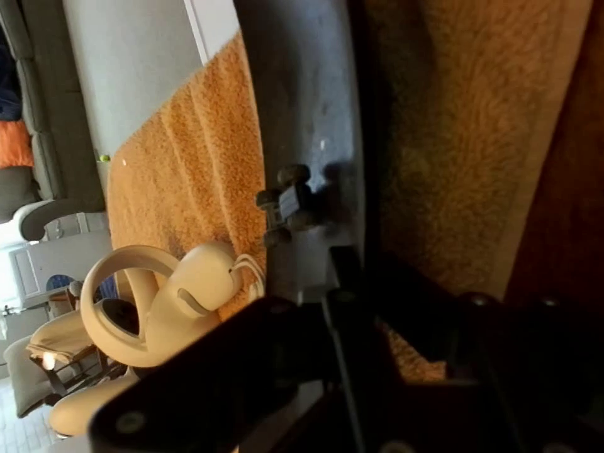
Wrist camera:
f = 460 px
Prompt: Roughly how far is the spot at 390,224 from the spot at 38,418 in the actual scene?
Response: 14.9 feet

Prompt: Along the viewing direction, how far away is the spot at 390,224?
Response: 0.6 feet

Prompt: Are the camera and the spot at 38,418 separated by more than 6 feet?
Response: yep

Prompt: Compare the depth of the spot at 35,260 and the spot at 114,48; which is closer to the camera?
Response: the spot at 114,48

Prompt: What is the Euclidean distance between the spot at 35,260 and the spot at 35,163?
Response: 3.1 feet

Prompt: Could you figure out which of the spot at 35,163 and the spot at 262,181 is farther away?
Response: the spot at 35,163

